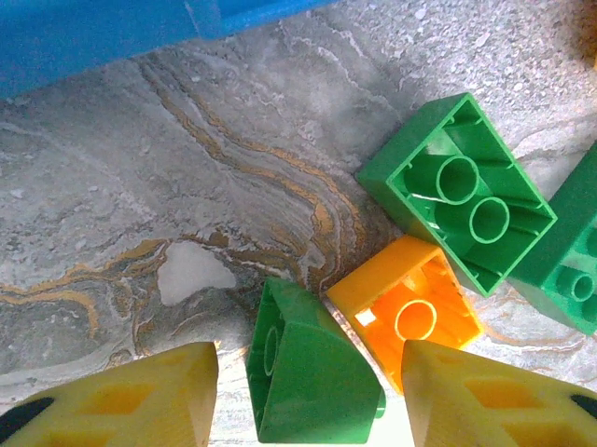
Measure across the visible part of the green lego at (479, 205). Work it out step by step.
Physical size ≈ 5.0 cm
Edges: (402, 128), (526, 251)
Apparent size = √((526 − 402)² + (251 − 128)²) = 175 px
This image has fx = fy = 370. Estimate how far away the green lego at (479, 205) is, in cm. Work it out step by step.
Distance from the camera = focal length × physical size ÷ apparent size = 370 × 5.0 ÷ 175 = 10.6 cm
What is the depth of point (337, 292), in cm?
10.7
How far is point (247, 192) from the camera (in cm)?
10.5
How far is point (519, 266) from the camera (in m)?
0.125
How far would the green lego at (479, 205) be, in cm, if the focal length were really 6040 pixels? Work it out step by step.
Distance from the camera = focal length × physical size ÷ apparent size = 6040 × 5.0 ÷ 175 = 172.6 cm
